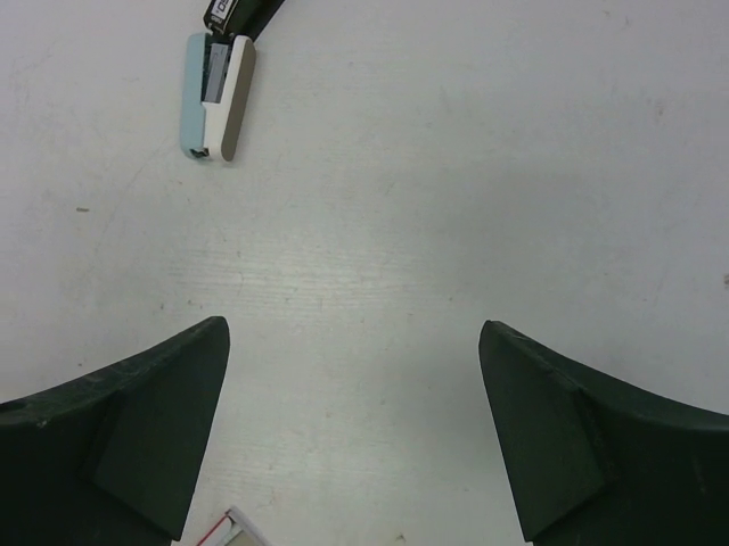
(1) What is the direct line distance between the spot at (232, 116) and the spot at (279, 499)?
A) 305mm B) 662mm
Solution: A)
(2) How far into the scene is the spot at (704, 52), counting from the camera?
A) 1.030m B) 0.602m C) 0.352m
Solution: C)
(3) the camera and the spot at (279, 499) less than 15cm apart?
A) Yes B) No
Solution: B)
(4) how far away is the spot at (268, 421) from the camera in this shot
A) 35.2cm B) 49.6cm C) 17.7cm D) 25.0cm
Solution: A)
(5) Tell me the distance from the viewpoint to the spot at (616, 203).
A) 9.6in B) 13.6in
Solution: B)
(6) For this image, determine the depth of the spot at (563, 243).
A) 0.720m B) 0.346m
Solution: B)
